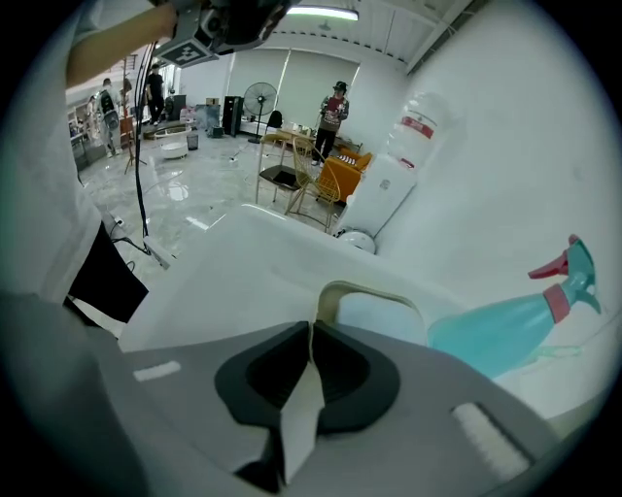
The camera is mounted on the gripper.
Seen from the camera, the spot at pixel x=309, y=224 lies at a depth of 147.3 cm.
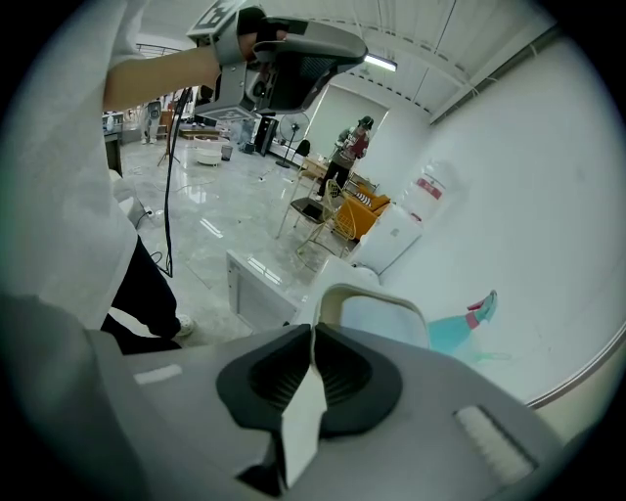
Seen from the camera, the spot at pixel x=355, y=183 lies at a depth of 342.9 cm.
